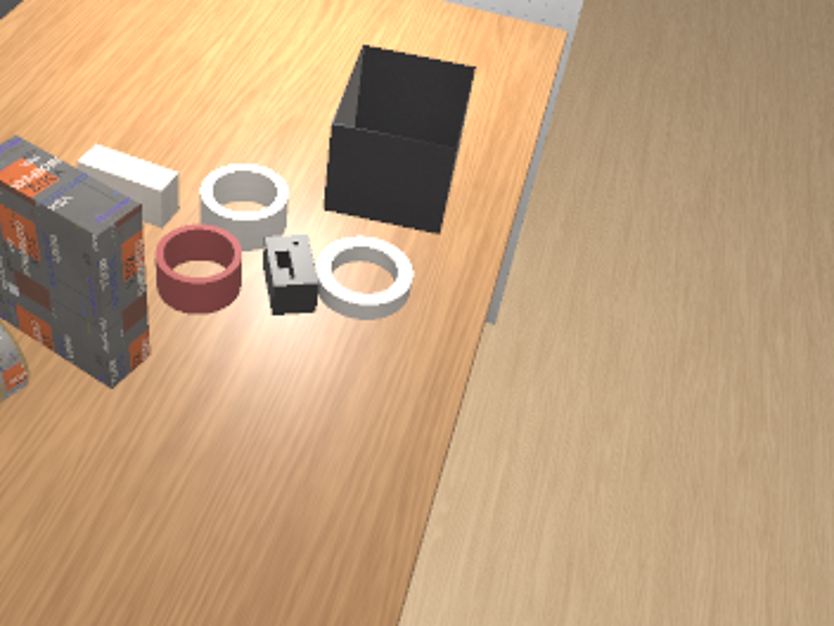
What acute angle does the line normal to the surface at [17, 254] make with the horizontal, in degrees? about 0°
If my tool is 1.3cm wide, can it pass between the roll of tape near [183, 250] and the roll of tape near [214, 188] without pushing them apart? yes
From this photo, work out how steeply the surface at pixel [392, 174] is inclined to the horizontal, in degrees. about 90°
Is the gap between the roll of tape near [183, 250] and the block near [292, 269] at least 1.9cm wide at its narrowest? yes
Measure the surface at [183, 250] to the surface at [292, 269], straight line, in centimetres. about 13.0cm
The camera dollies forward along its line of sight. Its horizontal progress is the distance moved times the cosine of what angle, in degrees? about 46°
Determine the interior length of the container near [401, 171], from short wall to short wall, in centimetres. about 17.5cm
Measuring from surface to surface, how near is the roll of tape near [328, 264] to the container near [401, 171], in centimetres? about 5.7cm
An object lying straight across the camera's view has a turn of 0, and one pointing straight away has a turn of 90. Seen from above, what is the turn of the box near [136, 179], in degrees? about 20°
